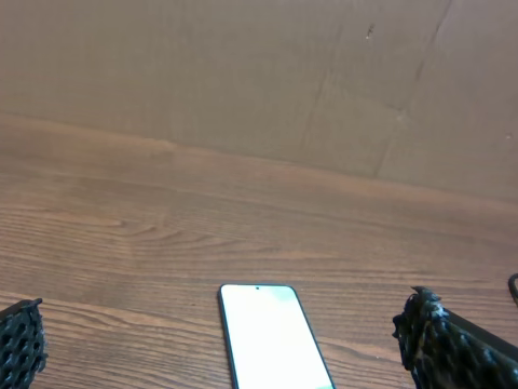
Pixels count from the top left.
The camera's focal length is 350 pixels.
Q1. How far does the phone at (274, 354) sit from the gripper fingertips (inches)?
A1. Around 8.1 inches, I'd say.

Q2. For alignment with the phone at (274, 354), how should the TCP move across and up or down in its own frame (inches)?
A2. It's 1.9 inches to the right and 6.3 inches down in the gripper's frame.

